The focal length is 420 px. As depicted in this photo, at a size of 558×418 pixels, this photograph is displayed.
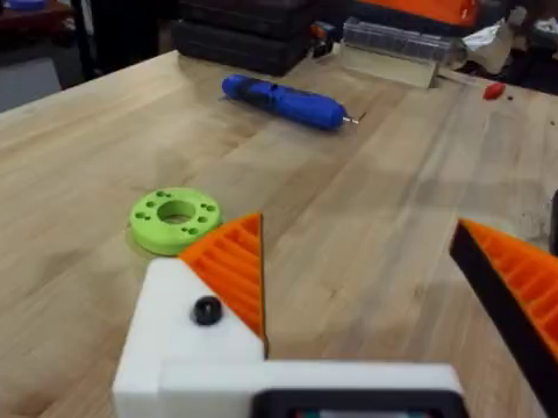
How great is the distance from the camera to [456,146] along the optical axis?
633 mm

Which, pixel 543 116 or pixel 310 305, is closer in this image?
pixel 310 305

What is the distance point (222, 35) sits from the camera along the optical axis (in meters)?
0.78

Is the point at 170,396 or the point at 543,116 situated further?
the point at 543,116

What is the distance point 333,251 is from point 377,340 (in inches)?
4.17

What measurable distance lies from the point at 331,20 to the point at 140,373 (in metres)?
1.02

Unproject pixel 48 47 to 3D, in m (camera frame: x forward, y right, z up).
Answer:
(1.501, -0.835, 0.586)

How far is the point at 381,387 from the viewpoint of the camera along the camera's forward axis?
0.10 m

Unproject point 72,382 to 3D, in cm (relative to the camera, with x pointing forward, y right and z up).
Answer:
(28.9, -14.4, -12.2)

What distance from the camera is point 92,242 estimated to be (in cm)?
40.1

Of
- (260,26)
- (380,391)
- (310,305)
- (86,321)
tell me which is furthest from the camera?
(260,26)

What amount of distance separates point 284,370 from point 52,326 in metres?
0.29

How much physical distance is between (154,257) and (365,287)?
198mm

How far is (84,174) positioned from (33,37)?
1267mm

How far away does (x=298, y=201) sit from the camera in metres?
0.49

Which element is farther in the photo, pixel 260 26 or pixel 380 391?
pixel 260 26

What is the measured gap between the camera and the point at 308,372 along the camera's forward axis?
0.332 feet

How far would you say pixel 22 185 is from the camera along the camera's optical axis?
0.46 meters

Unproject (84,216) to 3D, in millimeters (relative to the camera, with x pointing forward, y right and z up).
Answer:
(429, -201, -8)

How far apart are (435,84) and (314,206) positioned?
50.3 cm

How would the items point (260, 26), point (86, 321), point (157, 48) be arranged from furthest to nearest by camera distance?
point (157, 48) → point (260, 26) → point (86, 321)

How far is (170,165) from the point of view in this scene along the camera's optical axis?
0.52 metres

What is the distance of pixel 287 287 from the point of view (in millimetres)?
380
